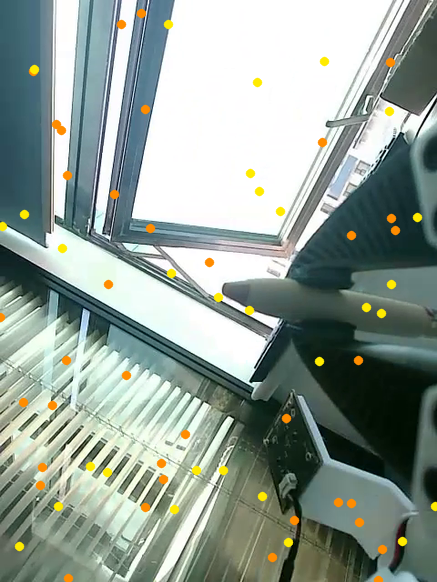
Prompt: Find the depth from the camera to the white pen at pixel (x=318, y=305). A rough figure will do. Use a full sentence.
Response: The white pen at pixel (x=318, y=305) has a depth from the camera of 12 centimeters.

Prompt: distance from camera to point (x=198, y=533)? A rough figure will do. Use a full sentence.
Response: In camera coordinates, point (x=198, y=533) has a depth of 56 centimeters.

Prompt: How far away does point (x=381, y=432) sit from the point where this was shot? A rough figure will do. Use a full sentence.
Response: The z-distance from the camera to point (x=381, y=432) is 8 centimeters.

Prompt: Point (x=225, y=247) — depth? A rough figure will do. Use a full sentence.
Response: Point (x=225, y=247) sits 94 centimeters from the camera.

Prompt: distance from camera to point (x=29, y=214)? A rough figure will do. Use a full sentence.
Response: The depth of point (x=29, y=214) is 67 centimeters.

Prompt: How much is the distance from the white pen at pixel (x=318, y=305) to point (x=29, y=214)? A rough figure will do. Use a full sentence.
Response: Measured in 3D, the distance from the white pen at pixel (x=318, y=305) to point (x=29, y=214) is 66 centimeters.

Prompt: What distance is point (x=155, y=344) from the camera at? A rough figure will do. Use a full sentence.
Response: Seen from the camera, point (x=155, y=344) lies at a depth of 72 centimeters.

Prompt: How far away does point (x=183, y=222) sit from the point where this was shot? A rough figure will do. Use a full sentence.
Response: Measured from the camera, point (x=183, y=222) is 92 centimeters away.

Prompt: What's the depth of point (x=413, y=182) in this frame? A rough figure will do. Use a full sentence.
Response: The scene depth at point (x=413, y=182) is 8 centimeters.

